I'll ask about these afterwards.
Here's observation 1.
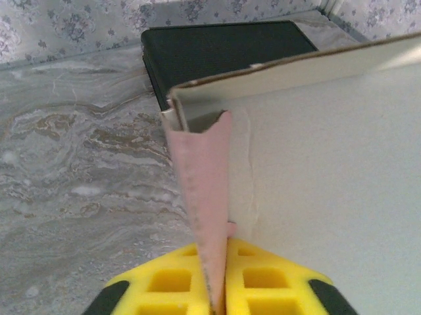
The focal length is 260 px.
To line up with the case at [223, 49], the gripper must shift right.
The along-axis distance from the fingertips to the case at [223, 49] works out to 37.8cm.
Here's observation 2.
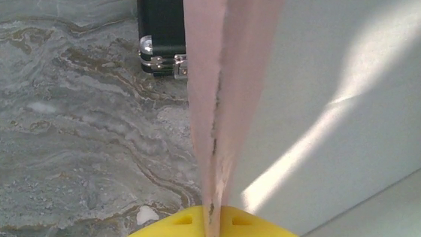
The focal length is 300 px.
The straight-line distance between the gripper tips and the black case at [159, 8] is 32.3cm.
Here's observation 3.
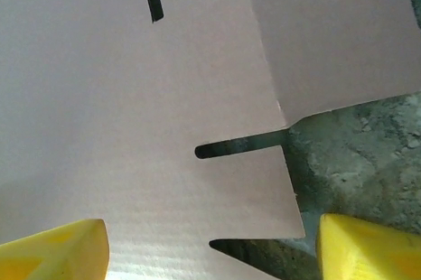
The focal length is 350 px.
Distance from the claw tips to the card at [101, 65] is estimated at 8.1cm.
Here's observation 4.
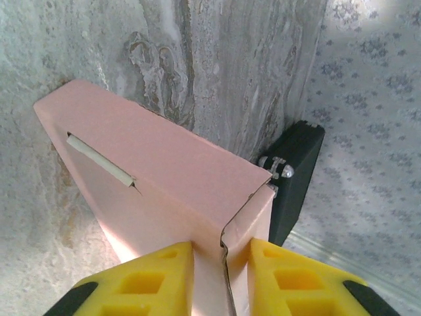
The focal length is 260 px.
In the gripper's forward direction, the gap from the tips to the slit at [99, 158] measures 2.7cm.
